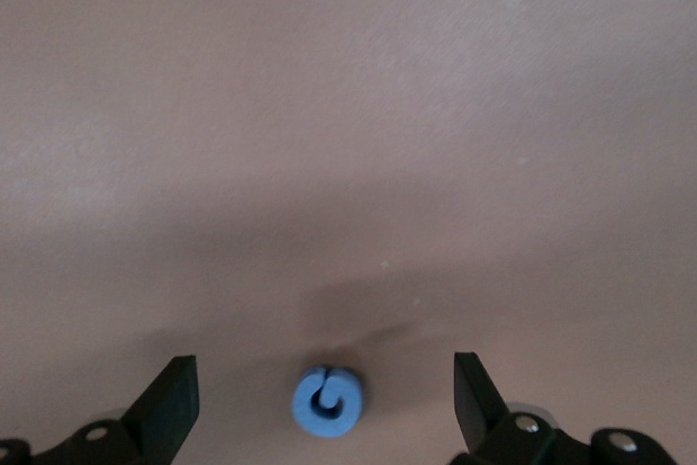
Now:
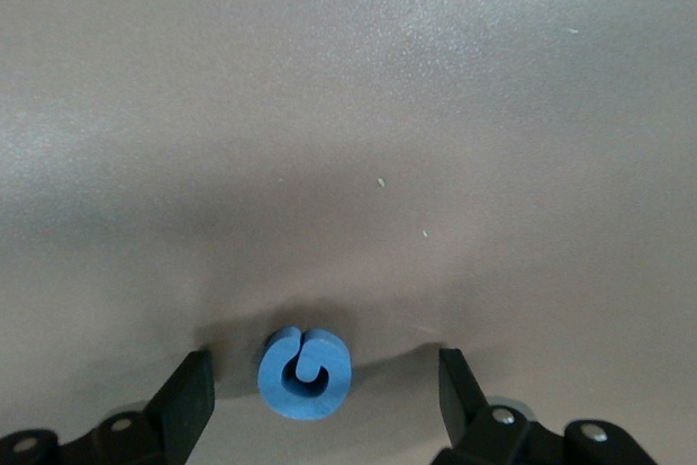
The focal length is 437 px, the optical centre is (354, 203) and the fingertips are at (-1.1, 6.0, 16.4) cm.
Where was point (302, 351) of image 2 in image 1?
[326, 385]
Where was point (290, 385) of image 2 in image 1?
[316, 410]
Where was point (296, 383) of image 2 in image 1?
[320, 408]
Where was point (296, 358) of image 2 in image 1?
[320, 390]
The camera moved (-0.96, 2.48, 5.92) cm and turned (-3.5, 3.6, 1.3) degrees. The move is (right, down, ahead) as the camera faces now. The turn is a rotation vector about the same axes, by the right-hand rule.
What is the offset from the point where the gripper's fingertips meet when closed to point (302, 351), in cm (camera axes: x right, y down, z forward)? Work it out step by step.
Same point in image 1: (326, 385)
Lens distortion: small
Corrected for the turn = (326, 385) rotated by (3.5, -3.6, -1.3) degrees = (303, 356)
Disparity in y = 356 - 351 = 5 px, too small to triangulate
Depth by eye ≈ 14.0 cm
Right of the camera = (x - centre x) × depth / focal length = (302 - 354) × 14.0 / 437 = -1.7 cm
Down from the camera = (y - centre y) × depth / focal length = (351 - 203) × 14.0 / 437 = 4.7 cm
Offset = (right, down, depth) - fingertips = (-1.7, 4.7, 14.0) - (-1.1, 6.0, 16.4) = (-0.6, -1.3, -2.4) cm
Between the fingers? maybe
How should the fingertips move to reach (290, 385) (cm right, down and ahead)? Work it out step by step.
Same point in image 1: (316, 410)
Lens distortion: small
Corrected for the turn = (316, 410) rotated by (3.5, -3.6, -1.3) degrees = (294, 381)
Disparity in x = 294 - 290 = 4 px, too small to triangulate
Depth by eye ≈ 14.4 cm
Right of the camera = (x - centre x) × depth / focal length = (290 - 354) × 14.4 / 437 = -2.1 cm
Down from the camera = (y - centre y) × depth / focal length = (385 - 203) × 14.4 / 437 = 6.0 cm
Offset = (right, down, depth) - fingertips = (-2.1, 6.0, 14.4) - (-1.1, 6.0, 16.4) = (-1.0, 0.0, -2.0) cm
Between the fingers? yes
